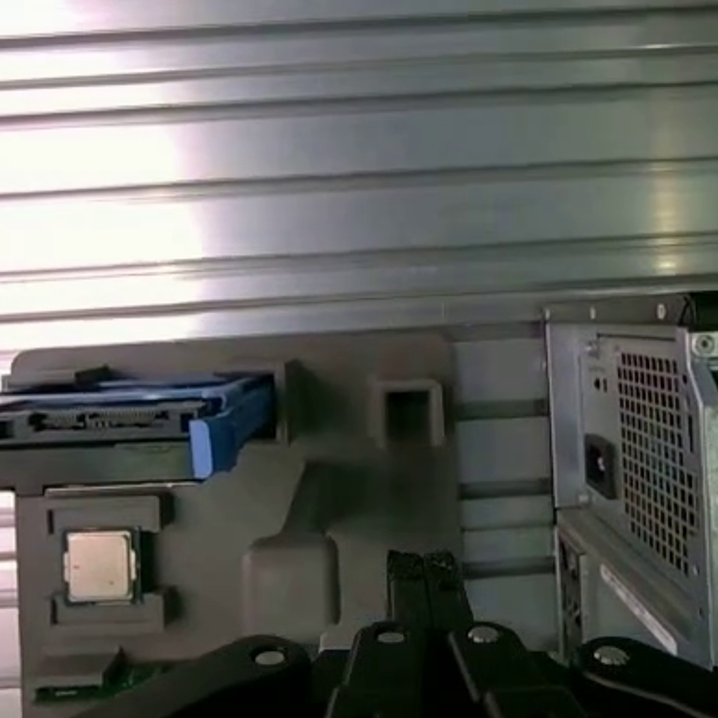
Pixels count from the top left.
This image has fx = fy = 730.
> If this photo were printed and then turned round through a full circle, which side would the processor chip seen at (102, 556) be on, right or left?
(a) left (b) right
(a) left
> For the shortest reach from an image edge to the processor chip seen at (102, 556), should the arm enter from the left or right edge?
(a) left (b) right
(a) left
